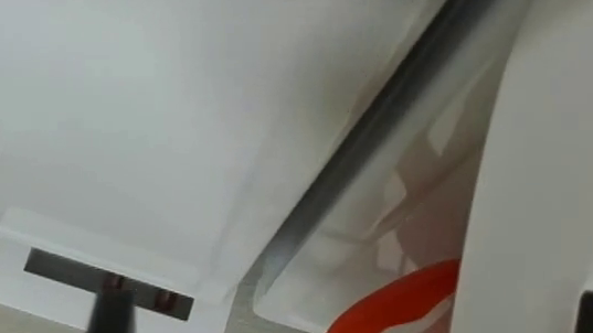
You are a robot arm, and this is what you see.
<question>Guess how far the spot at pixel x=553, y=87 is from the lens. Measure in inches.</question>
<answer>approx. 9.4 inches</answer>
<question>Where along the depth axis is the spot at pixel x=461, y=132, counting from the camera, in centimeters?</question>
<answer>approx. 36.0 centimeters</answer>
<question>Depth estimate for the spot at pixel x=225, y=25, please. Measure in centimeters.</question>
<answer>approx. 32.8 centimeters</answer>
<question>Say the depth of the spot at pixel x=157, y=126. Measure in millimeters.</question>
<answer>approx. 443 millimeters</answer>
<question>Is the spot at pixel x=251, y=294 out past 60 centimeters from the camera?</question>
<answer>yes</answer>
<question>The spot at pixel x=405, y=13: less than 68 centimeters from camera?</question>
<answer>yes</answer>
